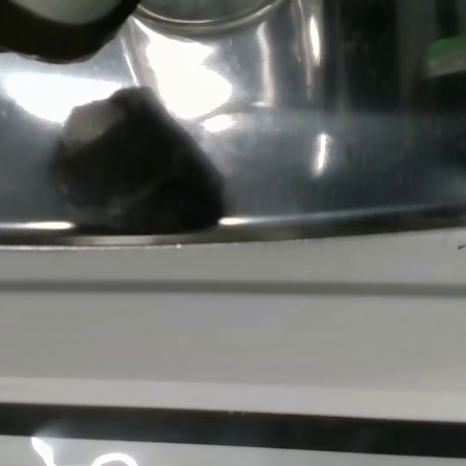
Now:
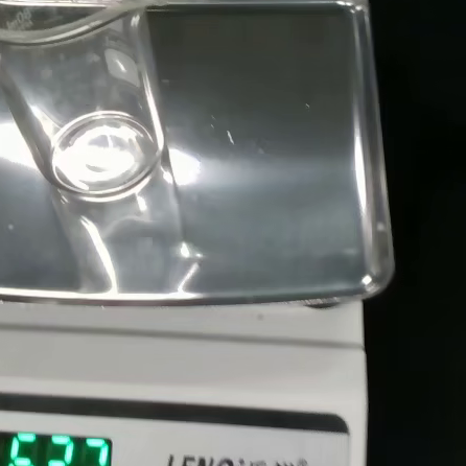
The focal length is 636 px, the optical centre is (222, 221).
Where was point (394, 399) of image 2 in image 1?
out of view
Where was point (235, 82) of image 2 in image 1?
out of view
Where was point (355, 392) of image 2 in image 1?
out of view
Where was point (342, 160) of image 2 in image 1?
out of view
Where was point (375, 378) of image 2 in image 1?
out of view
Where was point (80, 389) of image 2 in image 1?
[148, 393]
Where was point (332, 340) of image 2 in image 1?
out of view
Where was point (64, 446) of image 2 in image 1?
out of view
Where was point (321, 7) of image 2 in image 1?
out of view
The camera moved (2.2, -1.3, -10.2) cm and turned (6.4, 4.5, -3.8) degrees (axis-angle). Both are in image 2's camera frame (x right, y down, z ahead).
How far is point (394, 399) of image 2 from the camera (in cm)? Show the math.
In image 1: out of view, so can't triangulate
Depth ≈ 21.9 cm
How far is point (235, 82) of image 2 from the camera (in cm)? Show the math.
In image 1: out of view, so can't triangulate
Depth ≈ 26.6 cm
